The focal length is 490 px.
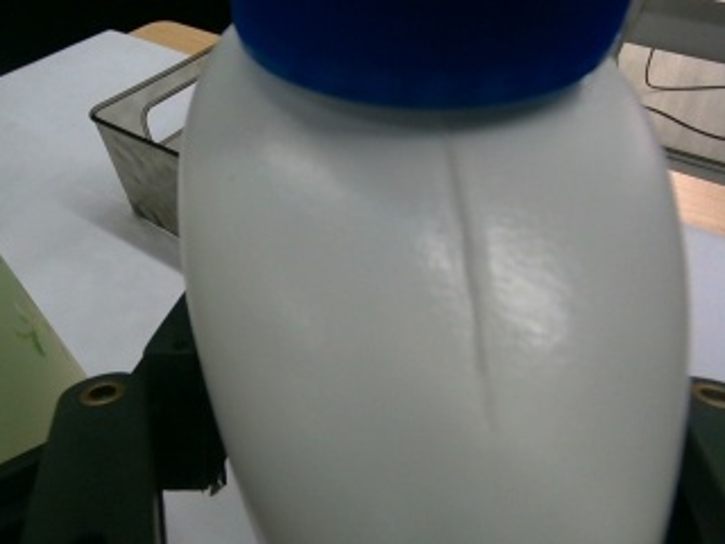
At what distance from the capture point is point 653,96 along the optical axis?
1.747m

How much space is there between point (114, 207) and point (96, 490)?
324 millimetres

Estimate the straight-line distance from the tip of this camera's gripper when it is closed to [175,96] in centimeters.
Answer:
39.7

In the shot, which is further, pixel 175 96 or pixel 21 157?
pixel 175 96

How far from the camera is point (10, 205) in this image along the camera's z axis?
0.331 m

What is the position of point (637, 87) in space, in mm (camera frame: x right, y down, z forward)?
(957, -646, 1774)

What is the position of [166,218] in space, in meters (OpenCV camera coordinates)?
(-0.125, -0.034, 0.305)

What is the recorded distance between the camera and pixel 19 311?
0.120 meters

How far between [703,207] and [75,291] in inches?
17.50

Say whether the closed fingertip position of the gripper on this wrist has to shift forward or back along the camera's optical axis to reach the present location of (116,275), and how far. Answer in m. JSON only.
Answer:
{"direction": "forward", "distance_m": 0.180}

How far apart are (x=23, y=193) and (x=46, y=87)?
16.2cm

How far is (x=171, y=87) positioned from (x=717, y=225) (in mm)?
392

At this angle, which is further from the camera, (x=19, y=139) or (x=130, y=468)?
(x=19, y=139)

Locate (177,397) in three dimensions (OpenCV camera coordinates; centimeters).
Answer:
(-2.9, 2.0, 7.5)

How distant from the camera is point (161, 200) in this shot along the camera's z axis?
0.293 meters

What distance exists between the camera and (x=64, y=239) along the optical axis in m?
0.311

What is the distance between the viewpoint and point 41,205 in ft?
1.089

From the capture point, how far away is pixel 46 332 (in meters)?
0.136

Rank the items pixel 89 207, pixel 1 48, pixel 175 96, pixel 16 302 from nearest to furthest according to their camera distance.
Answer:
pixel 16 302 < pixel 89 207 < pixel 175 96 < pixel 1 48

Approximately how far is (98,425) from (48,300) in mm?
262

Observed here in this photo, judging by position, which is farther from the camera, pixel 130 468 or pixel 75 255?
pixel 75 255

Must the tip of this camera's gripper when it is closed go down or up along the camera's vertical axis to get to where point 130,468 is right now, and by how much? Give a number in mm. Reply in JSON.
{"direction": "down", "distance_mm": 17}

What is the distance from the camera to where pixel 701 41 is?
1397 mm

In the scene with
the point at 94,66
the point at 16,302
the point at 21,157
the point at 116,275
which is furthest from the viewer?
the point at 94,66

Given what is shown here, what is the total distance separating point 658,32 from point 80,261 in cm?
164.1

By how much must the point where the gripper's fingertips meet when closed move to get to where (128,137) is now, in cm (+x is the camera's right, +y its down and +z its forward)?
(-13.0, -8.1, 14.9)

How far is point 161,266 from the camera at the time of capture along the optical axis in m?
0.299
